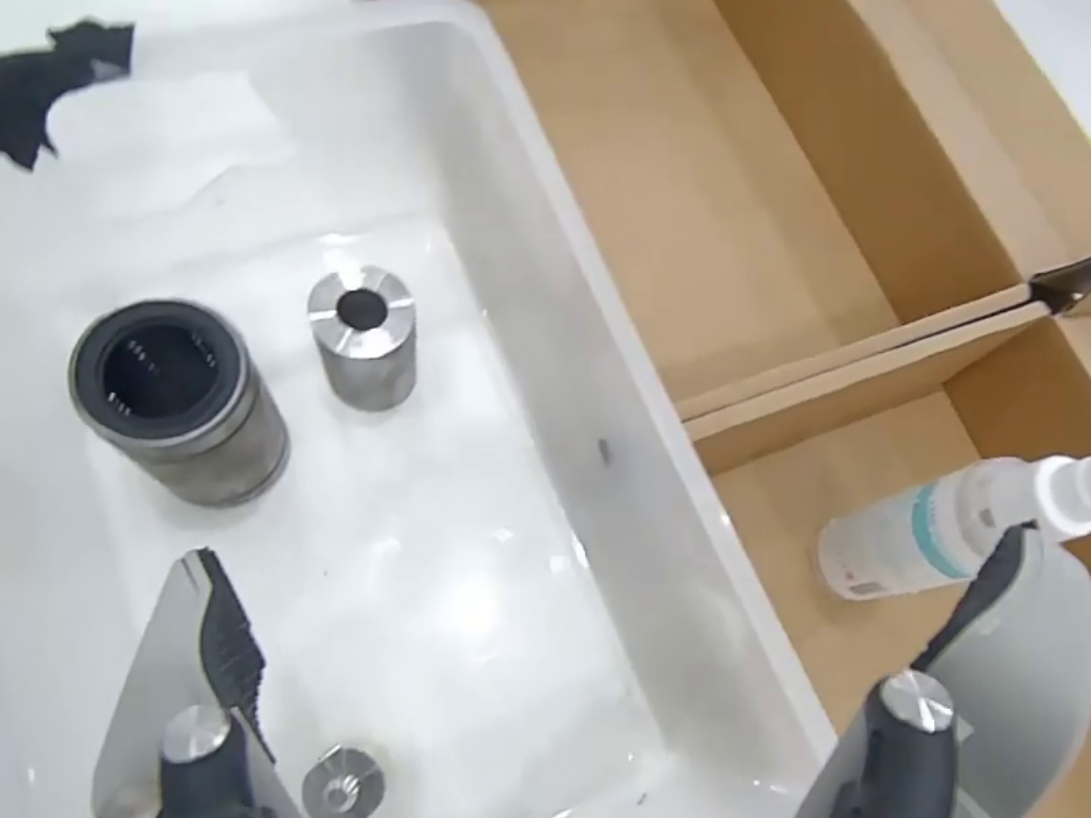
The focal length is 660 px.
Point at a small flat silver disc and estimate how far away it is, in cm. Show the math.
Location: (344, 790)
Opposite edges: (316, 763), (368, 815)
Span in the image = √((368 − 316)² + (815 − 763)²) = 74 px
Actual span ≈ 2.3 cm
Distance from the camera = focal length × actual span ÷ span in the image = 660 × 2.3 ÷ 74 = 20.5 cm
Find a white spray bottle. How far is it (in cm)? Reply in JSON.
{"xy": [962, 524], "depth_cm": 21.5}
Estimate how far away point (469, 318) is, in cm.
29.7
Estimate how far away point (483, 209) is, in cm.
26.5
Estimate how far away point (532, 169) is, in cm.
21.4
